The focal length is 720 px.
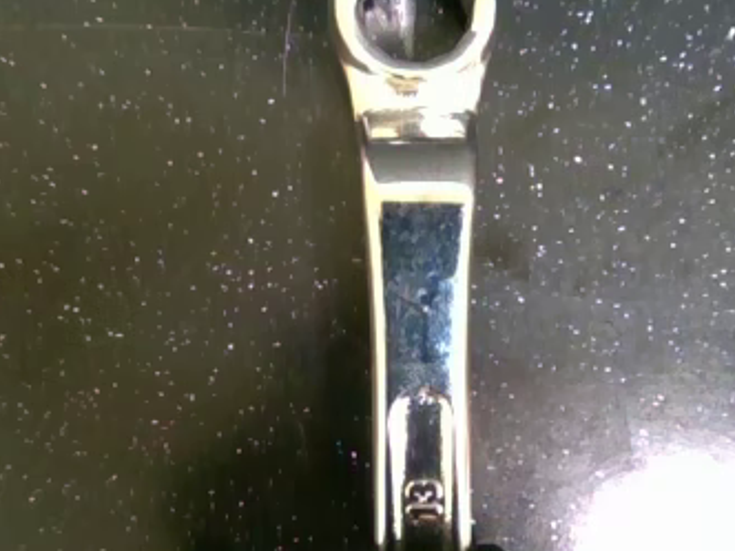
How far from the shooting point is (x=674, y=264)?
105mm

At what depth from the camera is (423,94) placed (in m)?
0.096

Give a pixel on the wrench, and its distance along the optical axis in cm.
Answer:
(419, 346), 8.8 cm

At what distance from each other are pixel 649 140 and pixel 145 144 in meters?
0.075

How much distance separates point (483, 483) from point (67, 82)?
3.35 inches

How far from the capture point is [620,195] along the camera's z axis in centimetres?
10.6

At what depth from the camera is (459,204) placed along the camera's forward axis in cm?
9.0

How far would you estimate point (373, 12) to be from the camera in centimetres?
10.8

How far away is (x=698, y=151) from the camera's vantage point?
107 mm

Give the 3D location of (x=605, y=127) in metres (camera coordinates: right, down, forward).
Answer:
(0.036, -0.022, 0.107)

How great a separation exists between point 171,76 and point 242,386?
47 millimetres

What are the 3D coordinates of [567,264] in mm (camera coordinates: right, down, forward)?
(30, -2, 105)

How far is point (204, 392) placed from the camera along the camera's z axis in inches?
4.11

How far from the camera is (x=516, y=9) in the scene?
0.109 m

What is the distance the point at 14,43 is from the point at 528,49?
0.076 metres
